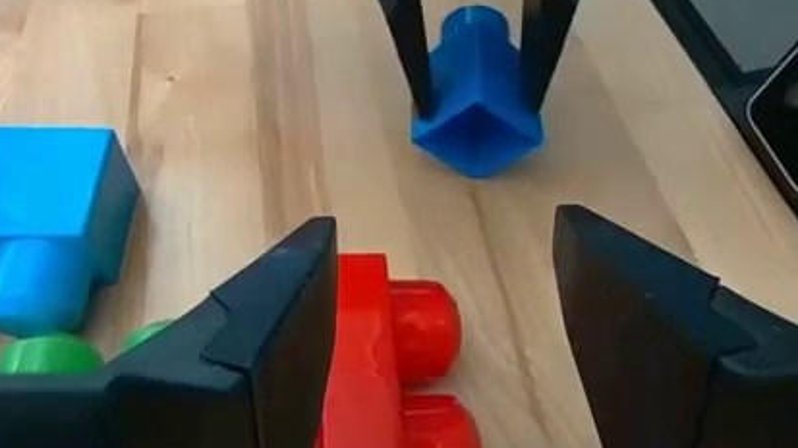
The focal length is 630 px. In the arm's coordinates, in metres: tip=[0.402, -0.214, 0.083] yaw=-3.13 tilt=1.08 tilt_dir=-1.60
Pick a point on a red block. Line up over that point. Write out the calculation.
Red block: at (397, 356)
Where the gripper would land: (399, 365)
Gap right in the picture ≈ 0.000 m
Gap up in the picture ≈ 0.007 m
Picture right, in the arm's axes = (cos(yaw), sin(yaw)) = (cos(-3.13), sin(-3.13)) = (-1.000, -0.012)
Picture up, in the arm's axes = (-sin(yaw), cos(yaw)) = (0.012, -1.000)
Move = gap right × picture right + gap up × picture up = 0.000 × (-1.000, -0.012) + 0.007 × (0.012, -1.000) = (0.000, -0.007) m
New position = tip + move = (0.402, -0.214) + (0.000, -0.007) = (0.402, -0.221) m
Length of the move = √(0.000² + (-0.007)²) = 0.007 m
Already lined up (within 0.02 m)? 0.007 < 0.02, so yes
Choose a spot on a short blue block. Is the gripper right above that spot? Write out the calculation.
Short blue block: at (478, 97)
Where the gripper would land: (399, 365)
Gap right in the picture ≈ 0.026 m
Gap up in the picture ≈ 0.085 m
Picture right, in the arm's axes = (cos(yaw), sin(yaw)) = (cos(-3.13), sin(-3.13)) = (-1.000, -0.012)
Picture up, in the arm's axes = (-sin(yaw), cos(yaw)) = (0.012, -1.000)
Move = gap right × picture right + gap up × picture up = 0.026 × (-1.000, -0.012) + 0.085 × (0.012, -1.000) = (-0.025, -0.085) m
New position = tip + move = (0.402, -0.214) + (-0.025, -0.085) = (0.377, -0.299) m
Length of the move = √((-0.025)² + (-0.085)²) = 0.089 m
Lined up (within 0.02 m)? 0.089 ≥ 0.02, so no
